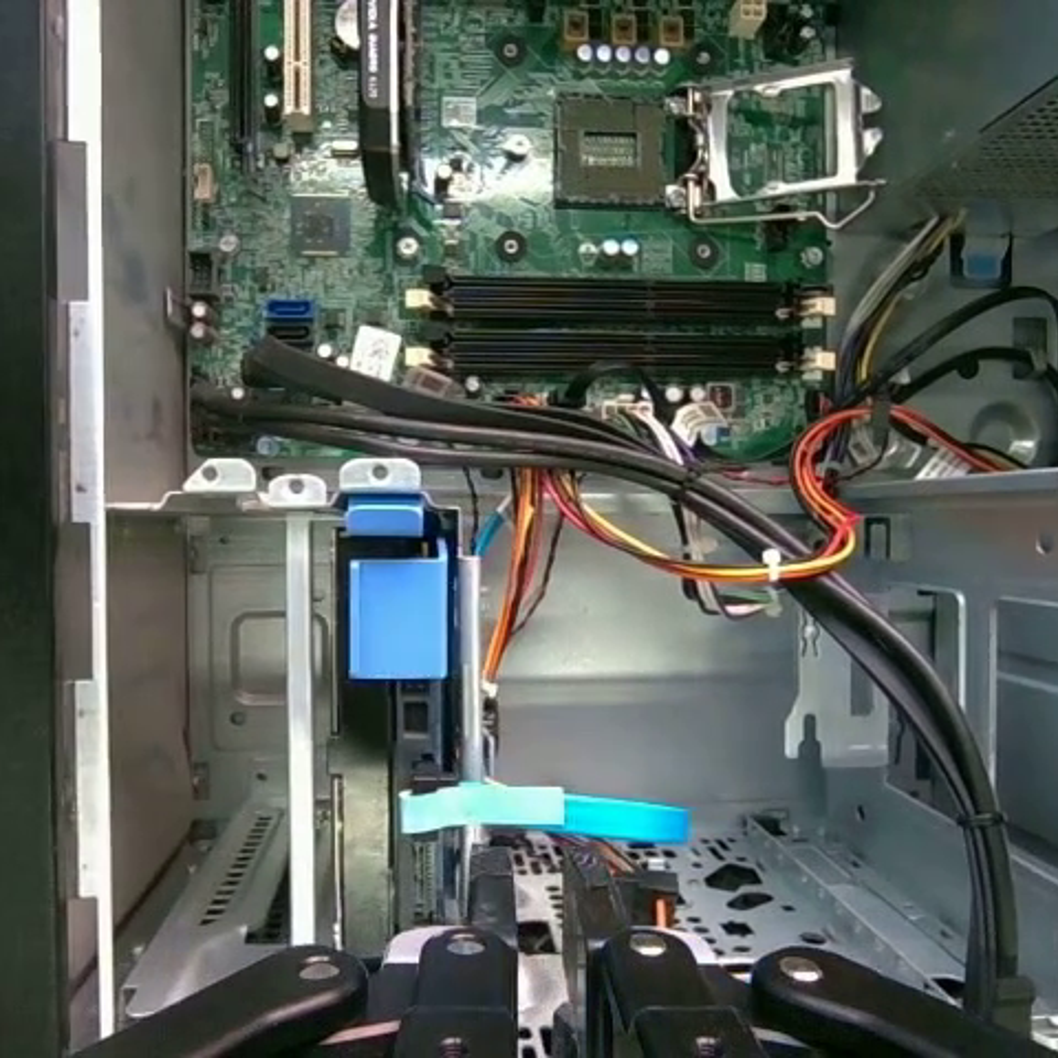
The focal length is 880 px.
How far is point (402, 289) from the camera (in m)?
0.328
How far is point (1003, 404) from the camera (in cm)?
35.8
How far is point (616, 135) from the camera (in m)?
0.333
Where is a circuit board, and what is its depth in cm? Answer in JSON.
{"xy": [285, 221], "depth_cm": 32.5}
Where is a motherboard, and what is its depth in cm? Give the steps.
Pixel: (437, 203)
Edges: (189, 214), (826, 232)
Size in pixels = √((826 − 189)² + (232 − 214)²) = 637 px
Physical size ≈ 24.4 cm
Depth = focal length × physical size ÷ size in pixels = 880 × 24.4 ÷ 637 = 33.7 cm
